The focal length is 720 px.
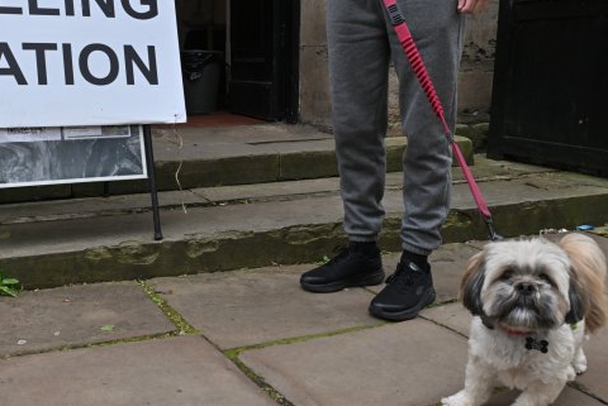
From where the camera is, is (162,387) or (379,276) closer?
(162,387)

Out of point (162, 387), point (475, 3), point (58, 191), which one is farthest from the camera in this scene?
point (58, 191)

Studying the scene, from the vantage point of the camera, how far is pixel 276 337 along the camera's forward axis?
98.2 inches

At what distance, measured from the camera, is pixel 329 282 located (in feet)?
9.59

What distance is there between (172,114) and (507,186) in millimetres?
2117

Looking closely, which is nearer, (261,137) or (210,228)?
(210,228)

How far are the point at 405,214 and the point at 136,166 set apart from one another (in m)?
1.19

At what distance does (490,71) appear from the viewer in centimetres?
518

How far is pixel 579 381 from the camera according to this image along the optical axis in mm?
2274

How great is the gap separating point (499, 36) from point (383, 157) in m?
2.47

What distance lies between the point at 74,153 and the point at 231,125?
2257 mm

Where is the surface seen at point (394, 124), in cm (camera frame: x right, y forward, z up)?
(59, 470, 51)

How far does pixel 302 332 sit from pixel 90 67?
138 cm

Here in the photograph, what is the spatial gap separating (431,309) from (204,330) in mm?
878

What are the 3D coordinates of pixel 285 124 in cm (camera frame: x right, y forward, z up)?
(-13, 521, 57)

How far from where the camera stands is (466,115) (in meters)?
5.15

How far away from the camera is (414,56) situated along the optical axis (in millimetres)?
2391

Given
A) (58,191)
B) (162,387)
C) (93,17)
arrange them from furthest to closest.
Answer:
(58,191)
(93,17)
(162,387)

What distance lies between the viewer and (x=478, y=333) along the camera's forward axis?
194 centimetres

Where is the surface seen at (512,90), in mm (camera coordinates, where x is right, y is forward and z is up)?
(1393, 4879, 757)

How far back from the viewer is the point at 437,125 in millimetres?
2577

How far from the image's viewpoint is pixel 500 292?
70.0 inches
